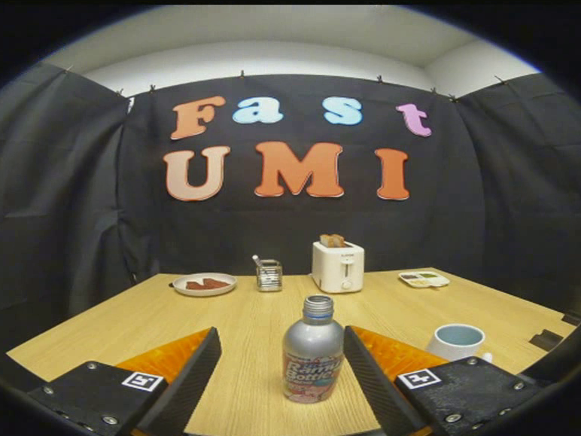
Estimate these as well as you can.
**Taking 0.4 metres as the threshold, is pixel (120, 127) beyond it from the camera? Reply YES or NO.**
YES

**Taking 0.05 metres as the threshold, is pixel (364, 364) beyond it from the camera? Reply YES or NO.**
YES

**Taking 0.5 metres as the threshold, is pixel (370, 126) beyond it from the camera? Reply YES or NO.**
YES

**Taking 1.4 metres as the threshold, is pixel (303, 201) beyond it from the camera? Reply YES or NO.**
NO

